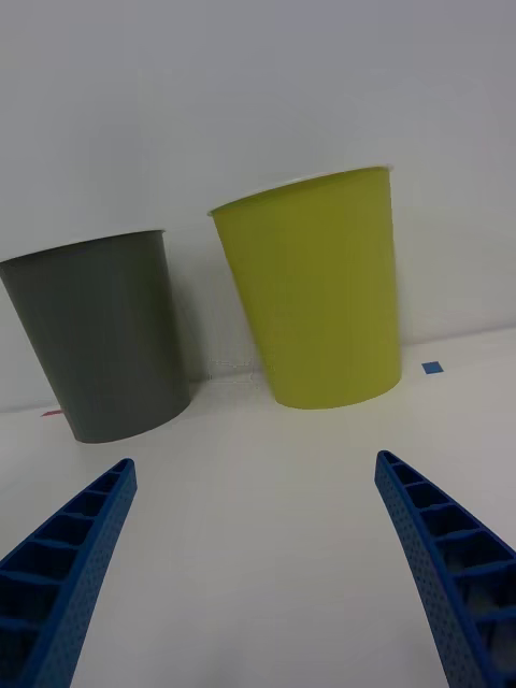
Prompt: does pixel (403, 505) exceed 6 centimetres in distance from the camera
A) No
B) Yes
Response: B

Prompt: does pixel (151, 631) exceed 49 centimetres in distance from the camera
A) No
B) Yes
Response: A

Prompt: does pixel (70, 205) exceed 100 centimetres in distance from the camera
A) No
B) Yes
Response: A

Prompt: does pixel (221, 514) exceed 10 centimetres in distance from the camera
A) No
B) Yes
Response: B

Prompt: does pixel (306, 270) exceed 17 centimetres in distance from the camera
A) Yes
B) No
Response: A

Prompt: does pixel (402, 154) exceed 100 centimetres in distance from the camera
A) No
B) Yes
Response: A

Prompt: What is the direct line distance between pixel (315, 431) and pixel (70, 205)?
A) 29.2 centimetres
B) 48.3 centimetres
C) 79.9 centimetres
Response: B

